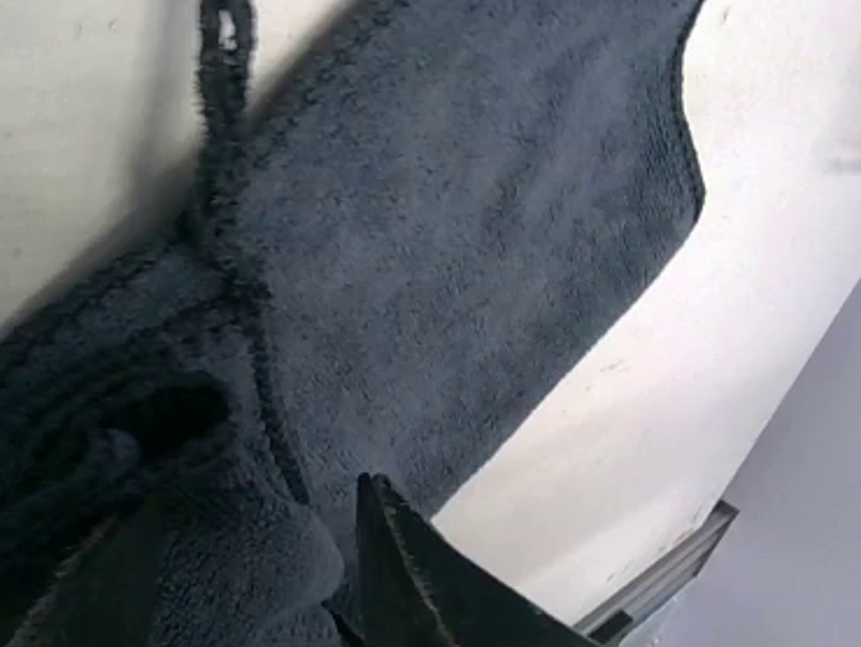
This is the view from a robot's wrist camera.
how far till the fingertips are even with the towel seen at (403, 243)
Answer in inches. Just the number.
1.8
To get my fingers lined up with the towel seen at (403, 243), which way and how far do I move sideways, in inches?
right by 1.0
